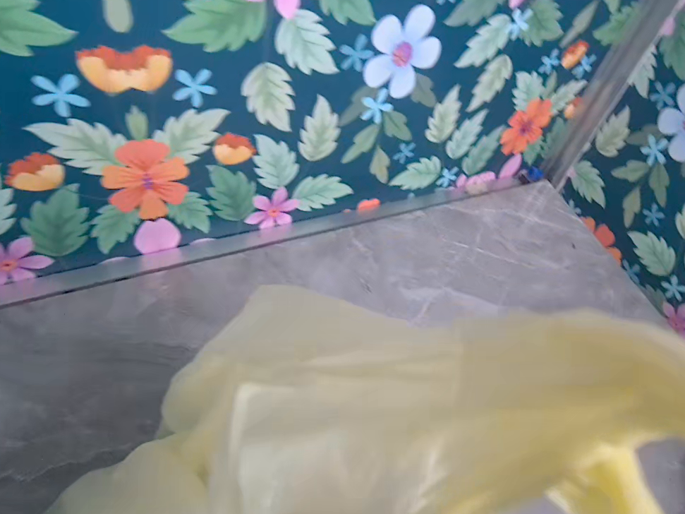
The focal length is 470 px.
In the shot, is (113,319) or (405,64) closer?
(113,319)

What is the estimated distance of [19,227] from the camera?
44.6cm

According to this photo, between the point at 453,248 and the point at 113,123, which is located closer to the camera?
the point at 113,123

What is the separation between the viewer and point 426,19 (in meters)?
0.473

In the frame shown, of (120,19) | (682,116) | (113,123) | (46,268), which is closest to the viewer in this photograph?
(120,19)

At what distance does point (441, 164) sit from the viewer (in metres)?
0.637

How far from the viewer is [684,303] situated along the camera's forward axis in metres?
0.614

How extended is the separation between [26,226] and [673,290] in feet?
2.526

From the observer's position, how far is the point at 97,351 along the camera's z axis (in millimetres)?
434

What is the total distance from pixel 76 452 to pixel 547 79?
637 millimetres

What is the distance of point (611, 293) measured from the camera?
1.944ft

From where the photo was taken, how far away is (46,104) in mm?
389

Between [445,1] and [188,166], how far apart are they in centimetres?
28.7

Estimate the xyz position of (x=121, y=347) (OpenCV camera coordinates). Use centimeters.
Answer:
(-19.0, 7.7, 44.0)

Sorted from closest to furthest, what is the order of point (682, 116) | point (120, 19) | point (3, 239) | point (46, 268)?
point (120, 19) → point (3, 239) → point (46, 268) → point (682, 116)

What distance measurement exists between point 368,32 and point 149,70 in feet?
0.629

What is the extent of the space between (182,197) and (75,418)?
208 mm

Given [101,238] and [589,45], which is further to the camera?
[589,45]

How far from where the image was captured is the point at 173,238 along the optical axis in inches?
20.81

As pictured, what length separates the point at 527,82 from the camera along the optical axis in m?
0.597

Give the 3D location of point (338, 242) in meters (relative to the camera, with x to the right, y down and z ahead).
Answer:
(-0.002, -0.013, 0.559)

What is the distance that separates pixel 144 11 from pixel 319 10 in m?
0.135

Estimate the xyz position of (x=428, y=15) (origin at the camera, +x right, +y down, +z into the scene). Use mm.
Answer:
(87, -218, 470)
